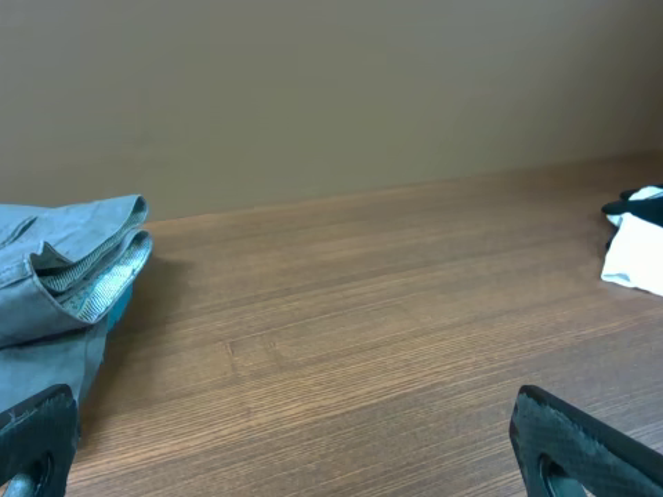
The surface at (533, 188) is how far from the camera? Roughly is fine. 720 millimeters
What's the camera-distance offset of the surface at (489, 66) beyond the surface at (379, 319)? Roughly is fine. 257 millimeters
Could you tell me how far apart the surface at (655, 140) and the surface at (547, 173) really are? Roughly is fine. 285 millimeters
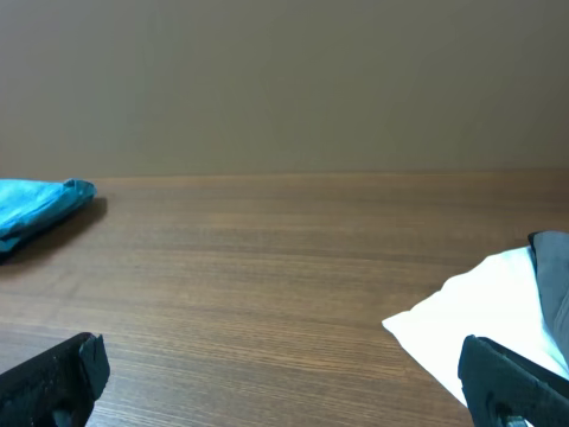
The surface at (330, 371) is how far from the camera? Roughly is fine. 300 millimeters
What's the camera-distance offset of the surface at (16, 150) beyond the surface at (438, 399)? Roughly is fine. 500 millimeters
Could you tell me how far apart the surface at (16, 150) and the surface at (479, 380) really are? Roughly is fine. 915 millimeters
